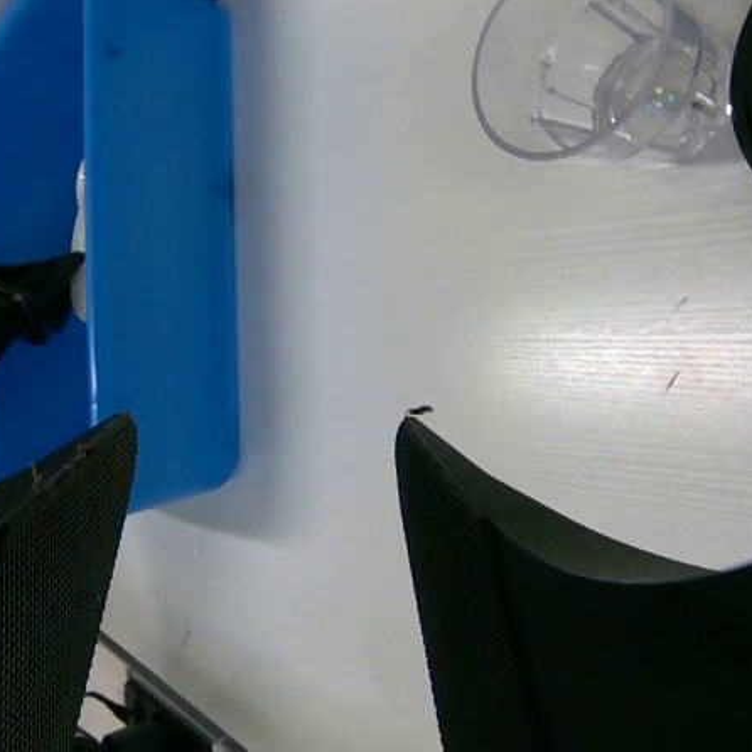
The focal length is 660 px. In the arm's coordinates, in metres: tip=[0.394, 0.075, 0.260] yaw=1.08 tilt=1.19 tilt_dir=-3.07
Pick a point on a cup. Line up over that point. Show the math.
Cup: at (596, 53)
Where the gripper would land: (712, 398)
Offset right in the picture ≈ -0.038 m
Offset up in the picture ≈ 0.164 m
Picture right, in the arm's axes = (cos(yaw), sin(yaw)) = (cos(1.08), sin(1.08)) = (0.471, 0.882)
Picture up, in the arm's axes = (-sin(yaw), cos(yaw)) = (-0.882, 0.471)
Move = offset right × picture right + offset up × picture up = -0.038 × (0.471, 0.882) + 0.164 × (-0.882, 0.471) = (-0.163, 0.044) m
New position = tip + move = (0.394, 0.075) + (-0.163, 0.044) = (0.231, 0.119) m
Distance to move = √((-0.163)² + 0.044²) = 0.169 m
Lined up before the move (within 0.02 m)? 0.169 ≥ 0.02, so no
